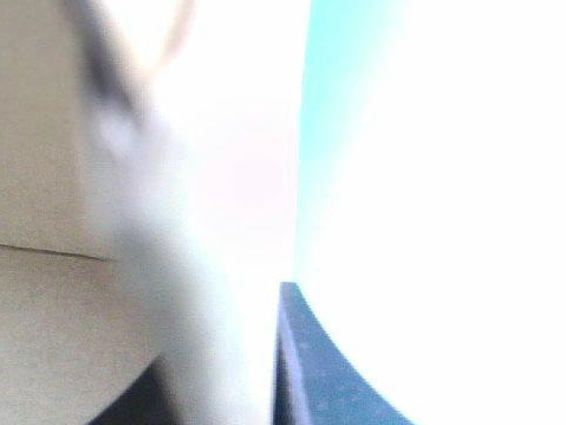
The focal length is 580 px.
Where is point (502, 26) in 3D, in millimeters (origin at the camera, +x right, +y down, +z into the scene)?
(101, -86, 274)

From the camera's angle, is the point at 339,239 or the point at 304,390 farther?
the point at 339,239

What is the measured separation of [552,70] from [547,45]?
16 millimetres

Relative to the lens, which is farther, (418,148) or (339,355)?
(418,148)

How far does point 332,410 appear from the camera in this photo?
7.7 centimetres

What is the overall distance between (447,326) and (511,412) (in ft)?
0.099

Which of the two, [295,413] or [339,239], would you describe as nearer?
[295,413]

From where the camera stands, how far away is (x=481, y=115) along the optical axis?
247 millimetres

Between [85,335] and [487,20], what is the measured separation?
222mm

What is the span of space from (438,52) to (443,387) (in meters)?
0.148

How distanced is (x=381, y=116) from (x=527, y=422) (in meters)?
0.124

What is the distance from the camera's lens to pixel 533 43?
0.267 m

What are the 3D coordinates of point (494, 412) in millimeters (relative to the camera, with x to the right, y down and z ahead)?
(63, 60, 188)

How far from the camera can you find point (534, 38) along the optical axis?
26.9 centimetres

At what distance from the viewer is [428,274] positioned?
0.212 meters

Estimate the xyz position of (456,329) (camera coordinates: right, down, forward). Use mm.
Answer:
(57, 38, 201)

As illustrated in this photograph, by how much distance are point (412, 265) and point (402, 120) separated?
0.067 m

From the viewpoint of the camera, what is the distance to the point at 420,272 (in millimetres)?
212

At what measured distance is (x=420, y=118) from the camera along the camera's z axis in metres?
0.247

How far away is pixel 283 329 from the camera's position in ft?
0.326

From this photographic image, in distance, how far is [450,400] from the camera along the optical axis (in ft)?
0.623
